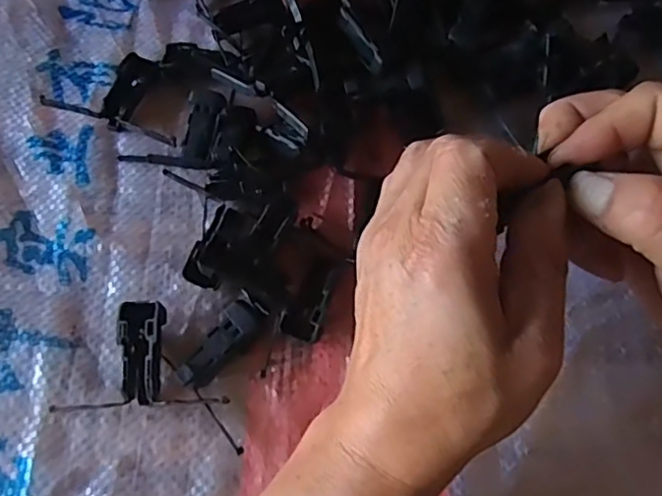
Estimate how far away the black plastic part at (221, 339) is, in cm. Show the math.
Opposite edges: (252, 297), (183, 385)
True span ≈ 5.5 cm
Span in pixels = √((252 − 183)² + (385 − 297)²) = 112 px
Focal length ≈ 600 px
Depth = focal length × true span ÷ span in pixels = 600 × 5.5 ÷ 112 = 29.5 cm
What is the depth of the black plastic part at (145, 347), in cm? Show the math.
Opposite edges: (144, 302), (139, 404)
True span ≈ 4.9 cm
Span in pixels = √((144 − 139)² + (404 − 302)²) = 102 px
Depth = focal length × true span ÷ span in pixels = 600 × 4.9 ÷ 102 = 28.8 cm
